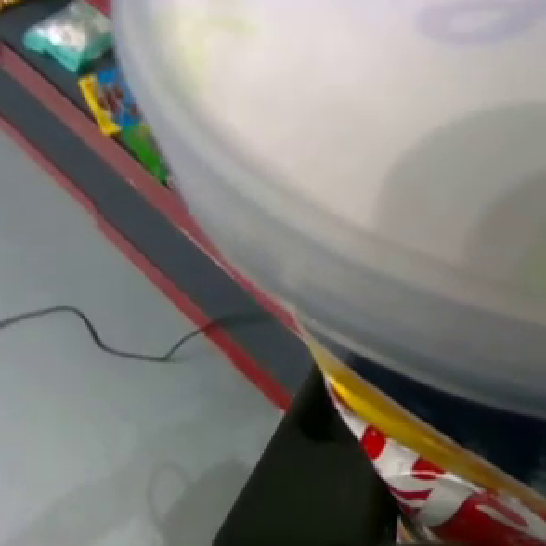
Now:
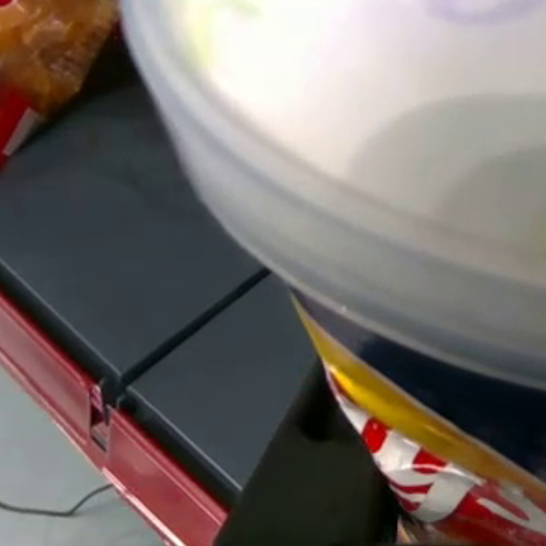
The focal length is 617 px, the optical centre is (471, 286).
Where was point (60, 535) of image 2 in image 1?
[159, 375]
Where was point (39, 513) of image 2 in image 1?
[142, 358]
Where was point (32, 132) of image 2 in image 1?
out of view
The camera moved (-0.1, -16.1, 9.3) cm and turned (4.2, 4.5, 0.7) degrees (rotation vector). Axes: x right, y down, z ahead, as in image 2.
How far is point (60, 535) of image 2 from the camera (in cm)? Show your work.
Same point in image 1: (159, 375)
Lens distortion: small
Corrected for the turn = (159, 375) rotated by (-4.2, -4.5, -0.7) degrees = (92, 431)
Disparity in y = 431 - 535 = -104 px
Pixels from centre = 431 - 286 = 145 px
Depth = (focal length * move down - pixels from centre * move ahead) / disparity = (617 * (-16.1) - 145 * 9.3) / (-104) = (-9933.7 - 1348.5) / (-104) = -11282.2 / (-104) = 108.5 cm
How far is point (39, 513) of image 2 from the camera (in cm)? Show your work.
Same point in image 1: (142, 358)
Lens distortion: small
Corrected for the turn = (142, 358) rotated by (-4.2, -4.5, -0.7) degrees = (74, 413)
Disparity in y = 413 - 513 = -100 px
Pixels from centre = 413 - 286 = 127 px
Depth = (focal length * move down - pixels from centre * move ahead) / disparity = (617 * (-16.1) - 127 * 9.3) / (-100) = (-9933.7 - 1181.1) / (-100) = -11114.8 / (-100) = 111.1 cm
